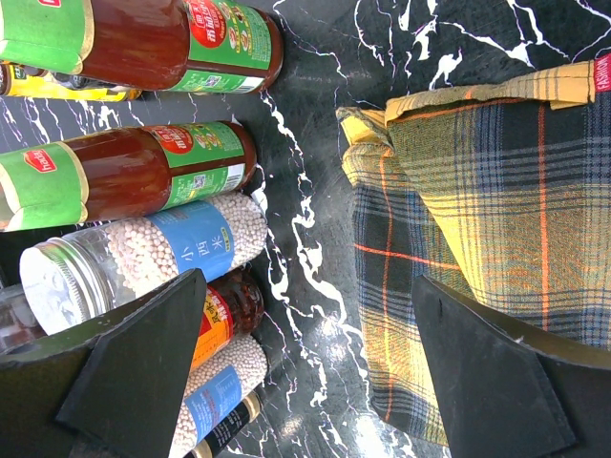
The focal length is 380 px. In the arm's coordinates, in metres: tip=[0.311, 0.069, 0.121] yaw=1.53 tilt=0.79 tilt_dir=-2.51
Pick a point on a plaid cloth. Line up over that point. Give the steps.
Plaid cloth: at (482, 197)
Going straight down, the gripper lands at: (386, 229)
Gap right in the picture ≈ 0.053 m
Gap up in the picture ≈ 0.028 m
Picture right, in the arm's axes = (cos(yaw), sin(yaw)) = (cos(1.53), sin(1.53)) = (0.041, 0.999)
Picture up, in the arm's axes = (-sin(yaw), cos(yaw)) = (-0.999, 0.041)
Move = gap right × picture right + gap up × picture up = 0.053 × (0.041, 0.999) + 0.028 × (-0.999, 0.041) = (-0.026, 0.054) m
Target = tip + move = (0.311, 0.069) + (-0.026, 0.054) = (0.285, 0.123) m
Distance to move = √((-0.026)² + 0.054²) = 0.060 m
Lined up before moving (within 0.02 m)? 0.060 ≥ 0.02, so no
